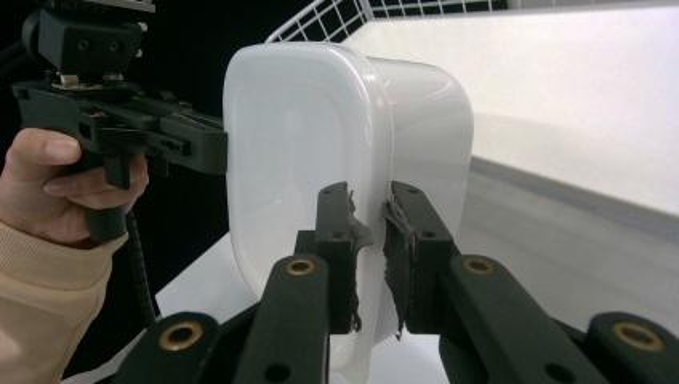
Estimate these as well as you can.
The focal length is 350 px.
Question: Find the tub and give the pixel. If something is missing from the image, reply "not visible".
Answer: (321,135)

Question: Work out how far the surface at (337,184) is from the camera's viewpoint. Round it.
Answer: About 11 centimeters.

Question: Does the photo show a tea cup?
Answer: No.

